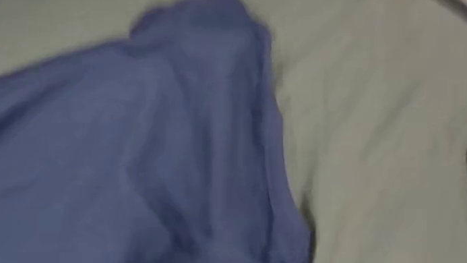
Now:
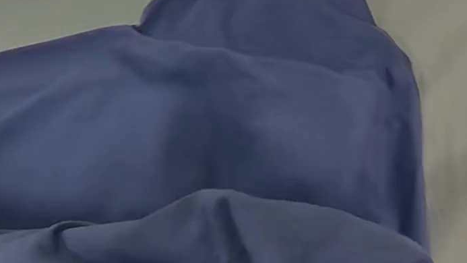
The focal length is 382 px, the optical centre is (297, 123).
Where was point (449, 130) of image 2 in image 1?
[287, 45]
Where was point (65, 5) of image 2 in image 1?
[74, 36]
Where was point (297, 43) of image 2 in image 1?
[209, 22]
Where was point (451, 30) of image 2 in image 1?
[294, 11]
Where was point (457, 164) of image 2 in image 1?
[291, 55]
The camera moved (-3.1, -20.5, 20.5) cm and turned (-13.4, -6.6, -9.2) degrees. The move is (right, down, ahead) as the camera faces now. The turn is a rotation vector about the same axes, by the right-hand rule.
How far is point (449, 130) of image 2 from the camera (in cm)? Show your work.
Same point in image 1: (287, 45)
Lens distortion: too large to triangulate
Estimated depth ≈ 22.8 cm
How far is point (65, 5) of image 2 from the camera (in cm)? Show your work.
Same point in image 1: (74, 36)
Lens distortion: too large to triangulate
Estimated depth ≈ 33.2 cm
